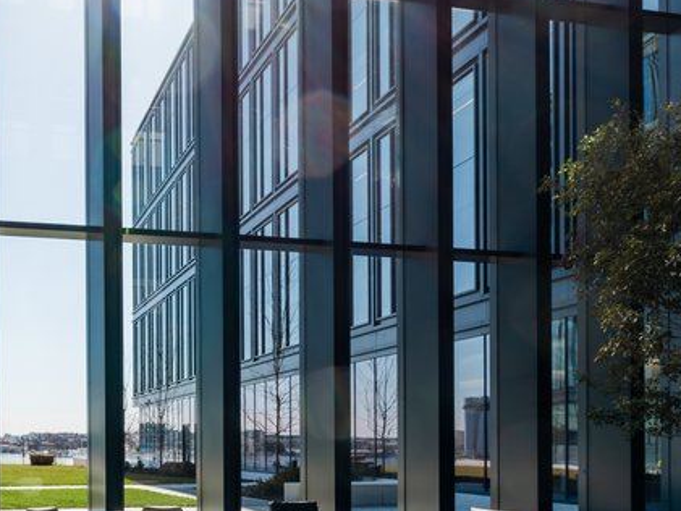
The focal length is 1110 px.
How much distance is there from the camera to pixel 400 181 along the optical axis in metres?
15.2

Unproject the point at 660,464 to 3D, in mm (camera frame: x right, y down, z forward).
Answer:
(4593, 3021, 16386)

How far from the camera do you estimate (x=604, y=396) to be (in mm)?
15058

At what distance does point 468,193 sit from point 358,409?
349 centimetres

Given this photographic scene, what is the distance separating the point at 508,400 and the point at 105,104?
21.7ft

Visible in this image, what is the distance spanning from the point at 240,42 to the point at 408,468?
20.2 ft

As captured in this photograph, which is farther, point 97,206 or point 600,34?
point 600,34

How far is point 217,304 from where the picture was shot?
13411 mm

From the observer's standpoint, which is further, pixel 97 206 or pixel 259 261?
pixel 259 261

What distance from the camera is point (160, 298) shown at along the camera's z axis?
13887 mm

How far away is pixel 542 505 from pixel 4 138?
8.32 m

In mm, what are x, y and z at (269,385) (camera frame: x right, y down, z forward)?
(-1016, 1850, 15681)

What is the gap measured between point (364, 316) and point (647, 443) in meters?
4.47

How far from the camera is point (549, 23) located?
50.3 ft

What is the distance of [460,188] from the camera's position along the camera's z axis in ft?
53.1

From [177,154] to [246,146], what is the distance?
1730mm

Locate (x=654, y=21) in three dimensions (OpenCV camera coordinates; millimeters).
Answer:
(4453, -3334, 16237)

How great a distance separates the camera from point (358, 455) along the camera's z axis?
15.6 m

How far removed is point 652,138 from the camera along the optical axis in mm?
11908

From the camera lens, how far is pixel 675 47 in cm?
1648
